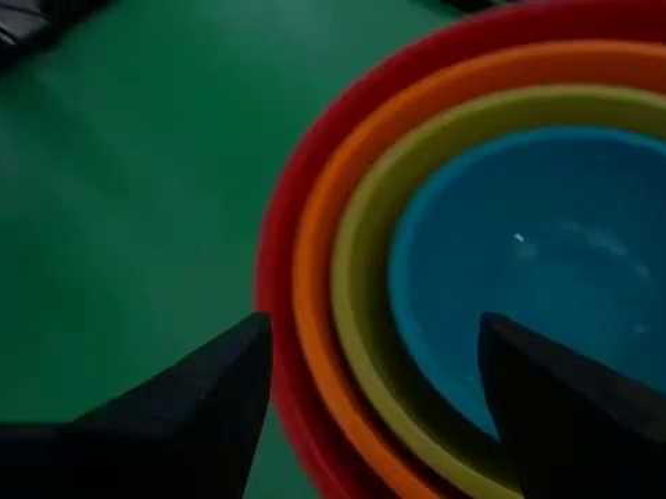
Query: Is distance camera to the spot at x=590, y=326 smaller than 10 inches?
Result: Yes.
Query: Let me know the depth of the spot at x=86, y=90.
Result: About 17.4 inches.
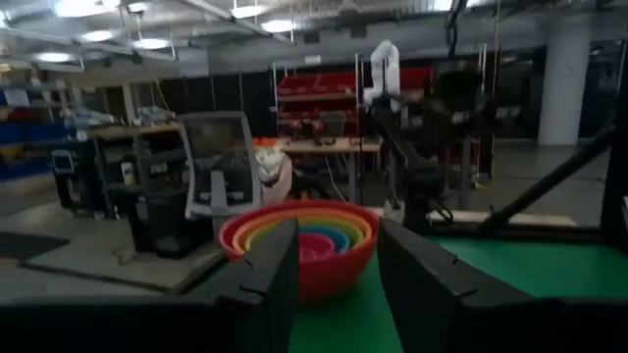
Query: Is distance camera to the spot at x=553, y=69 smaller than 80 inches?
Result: No.
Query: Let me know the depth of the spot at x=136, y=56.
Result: About 191.6 inches.
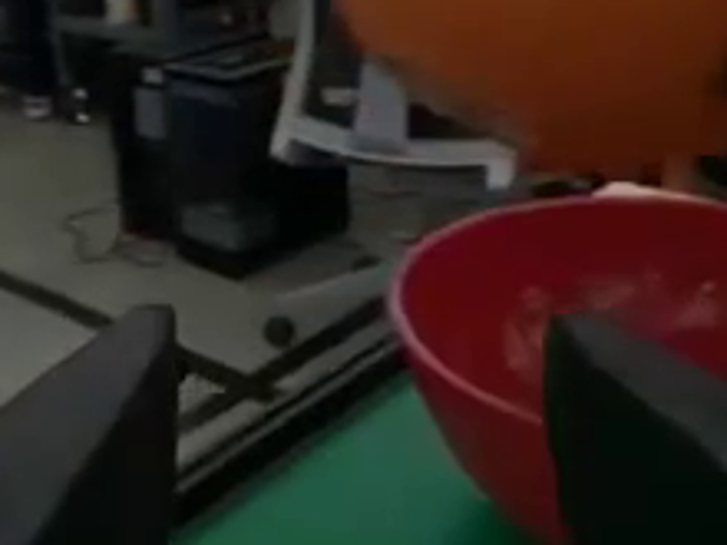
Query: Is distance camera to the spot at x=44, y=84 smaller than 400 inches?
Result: Yes.
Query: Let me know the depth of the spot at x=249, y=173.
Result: About 102.0 inches.
